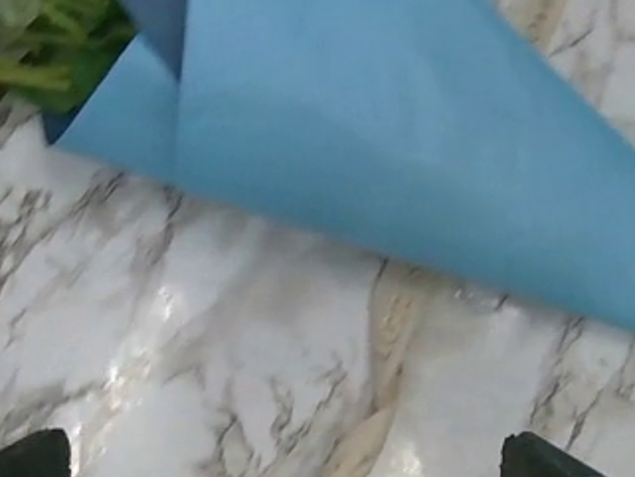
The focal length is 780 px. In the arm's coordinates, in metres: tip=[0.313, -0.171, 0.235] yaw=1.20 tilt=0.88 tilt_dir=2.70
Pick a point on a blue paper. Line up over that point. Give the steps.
Blue paper: pixel (359, 103)
Where the gripper would land: (258, 391)
Gap right in the picture: about 0.036 m
Gap up in the picture: about 0.112 m
Picture right, in the arm's axes = (cos(yaw), sin(yaw)) = (cos(1.20), sin(1.20)) = (0.362, 0.932)
Picture up, in the arm's axes = (-sin(yaw), cos(yaw)) = (-0.932, 0.362)
Move = gap right * picture right + gap up * picture up = 0.036 * (0.362, 0.932) + 0.112 * (-0.932, 0.362) = (-0.091, 0.074) m
New position = tip + move = (0.313, -0.171) + (-0.091, 0.074) = (0.222, -0.097) m
Distance to move = sqrt((-0.091)^2 + 0.074^2) = 0.117 m
Lined up before the move (within 0.02 m)? 0.117 >= 0.02, so no
